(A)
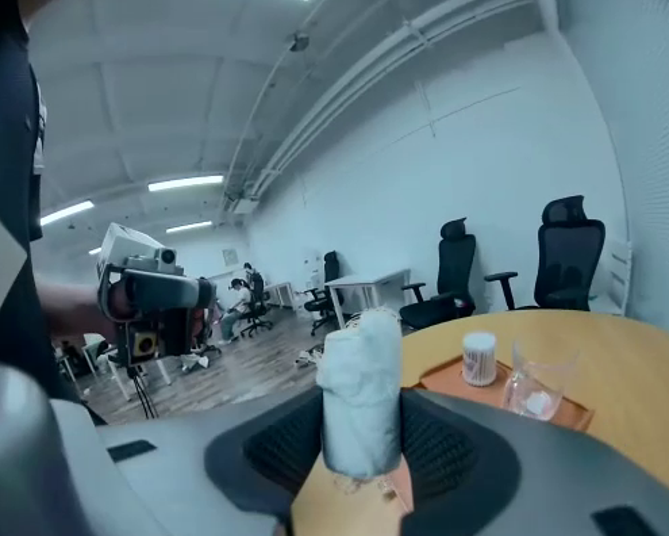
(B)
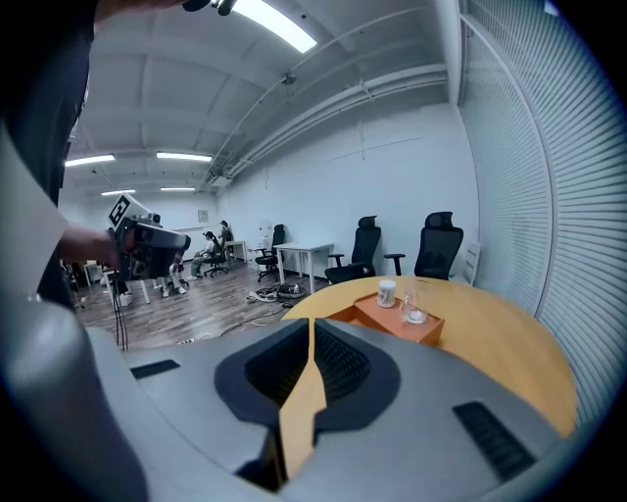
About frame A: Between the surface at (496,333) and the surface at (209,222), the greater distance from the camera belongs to the surface at (209,222).
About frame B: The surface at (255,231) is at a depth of 4.0m.
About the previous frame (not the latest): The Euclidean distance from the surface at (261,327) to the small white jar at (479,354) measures 4.4m.
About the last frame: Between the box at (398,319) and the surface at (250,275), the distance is 3.5m.
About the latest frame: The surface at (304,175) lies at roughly 2.6m from the camera.
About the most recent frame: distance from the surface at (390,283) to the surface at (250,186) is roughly 4.5m
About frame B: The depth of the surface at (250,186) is 3.9m.
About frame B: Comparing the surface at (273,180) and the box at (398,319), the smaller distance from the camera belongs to the box at (398,319).
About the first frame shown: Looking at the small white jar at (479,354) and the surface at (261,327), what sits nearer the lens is the small white jar at (479,354).
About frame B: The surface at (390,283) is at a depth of 0.4m.
